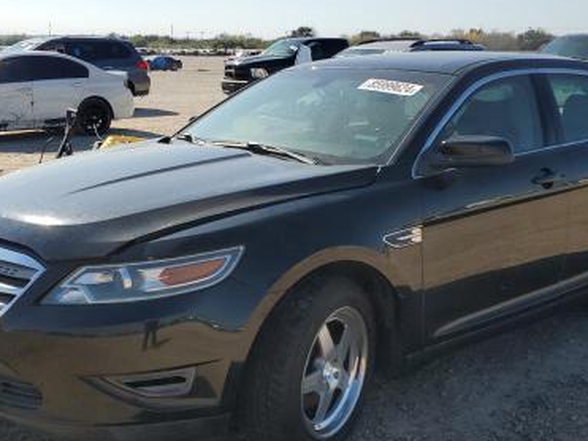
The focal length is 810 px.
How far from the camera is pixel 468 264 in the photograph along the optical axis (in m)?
3.88

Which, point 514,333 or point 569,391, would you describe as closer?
point 569,391

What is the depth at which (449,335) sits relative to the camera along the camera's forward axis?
12.6 feet

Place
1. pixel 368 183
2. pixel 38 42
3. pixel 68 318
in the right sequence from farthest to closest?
pixel 38 42 > pixel 368 183 > pixel 68 318

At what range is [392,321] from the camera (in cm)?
361

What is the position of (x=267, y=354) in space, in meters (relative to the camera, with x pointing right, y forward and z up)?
(-0.10, 3.12, -0.52)

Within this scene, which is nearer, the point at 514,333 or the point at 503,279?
the point at 503,279

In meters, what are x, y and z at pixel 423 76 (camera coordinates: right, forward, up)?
(0.66, 4.16, 0.73)

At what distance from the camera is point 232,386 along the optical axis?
3028 mm

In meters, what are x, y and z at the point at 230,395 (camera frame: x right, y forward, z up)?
(-0.24, 3.03, -0.66)

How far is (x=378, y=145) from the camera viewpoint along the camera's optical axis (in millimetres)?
3813

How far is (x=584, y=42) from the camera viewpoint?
16.3 meters

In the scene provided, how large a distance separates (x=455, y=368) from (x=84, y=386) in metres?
2.29

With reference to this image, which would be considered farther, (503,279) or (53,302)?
(503,279)

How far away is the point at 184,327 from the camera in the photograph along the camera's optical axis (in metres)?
2.89

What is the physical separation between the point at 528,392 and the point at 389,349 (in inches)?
38.9

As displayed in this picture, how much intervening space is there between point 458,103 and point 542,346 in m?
1.68

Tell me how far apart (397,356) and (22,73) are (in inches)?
441

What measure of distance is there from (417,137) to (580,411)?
159cm

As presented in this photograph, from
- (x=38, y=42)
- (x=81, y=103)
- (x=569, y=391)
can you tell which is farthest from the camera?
(x=38, y=42)

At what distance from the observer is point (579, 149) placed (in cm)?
456

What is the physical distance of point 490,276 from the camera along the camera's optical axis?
400 cm

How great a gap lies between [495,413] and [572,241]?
1.15 meters
